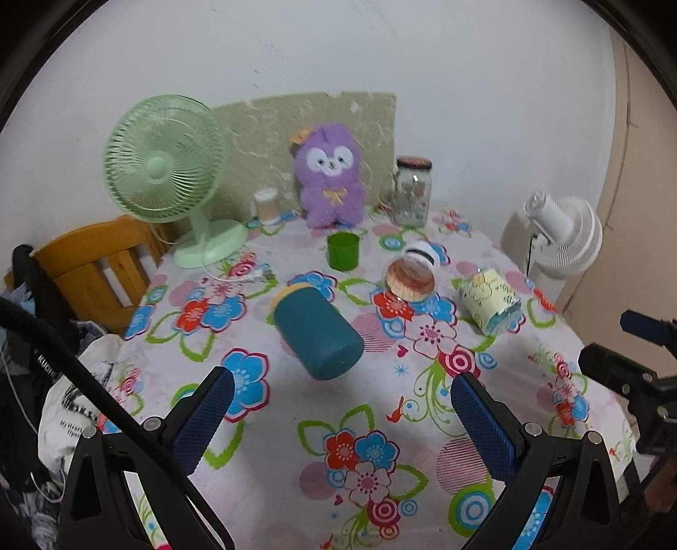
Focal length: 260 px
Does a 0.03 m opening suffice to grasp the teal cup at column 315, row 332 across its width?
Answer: no
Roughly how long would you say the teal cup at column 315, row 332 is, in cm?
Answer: 11.6 cm
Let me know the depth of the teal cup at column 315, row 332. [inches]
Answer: 10.1 in
